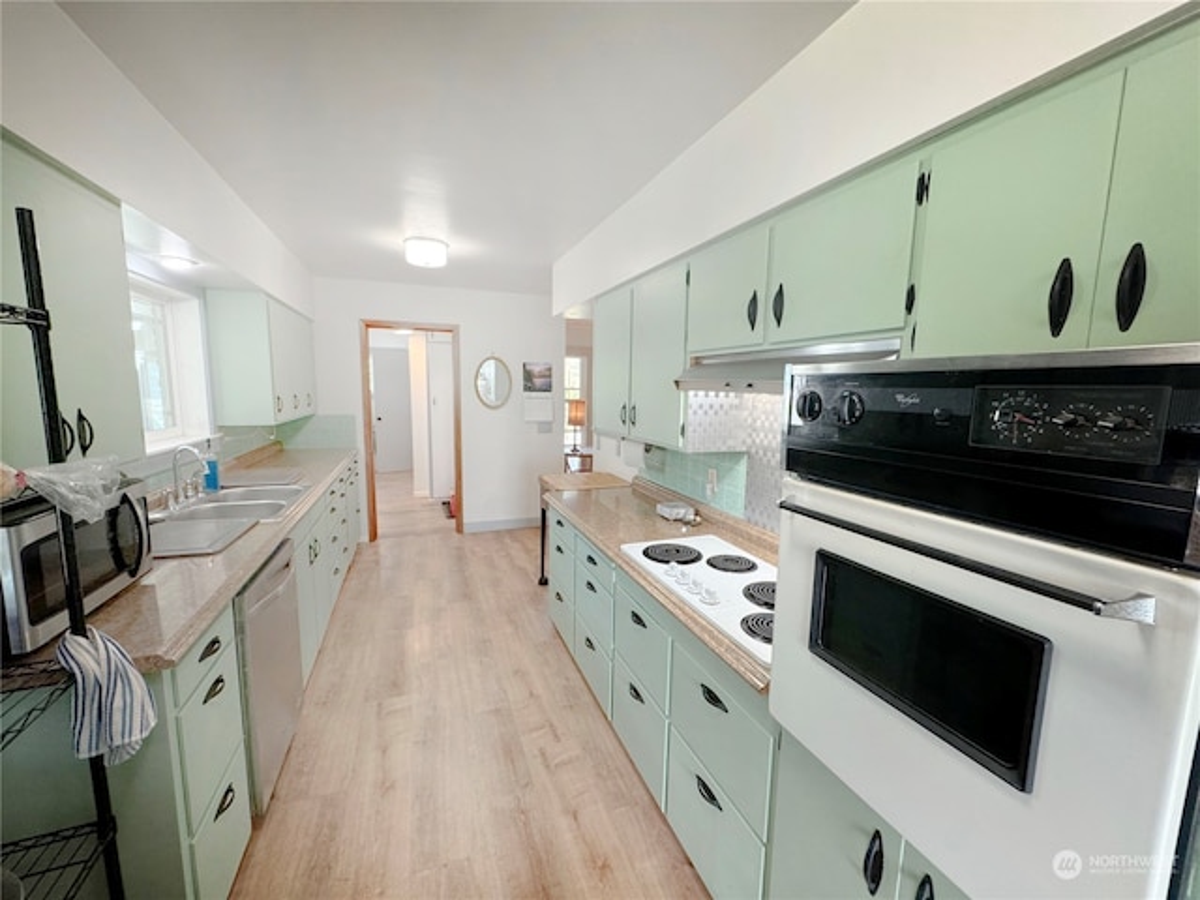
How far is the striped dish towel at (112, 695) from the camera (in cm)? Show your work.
Opposite edges: (91, 626), (116, 764)
True span ≈ 29.6 cm
Span in pixels = √((116 - 91)² + (764 - 626)²) = 140 px
Focal length ≈ 480 px
Depth = focal length × true span / span in pixels = 480 × 29.6 / 140 = 101.5 cm
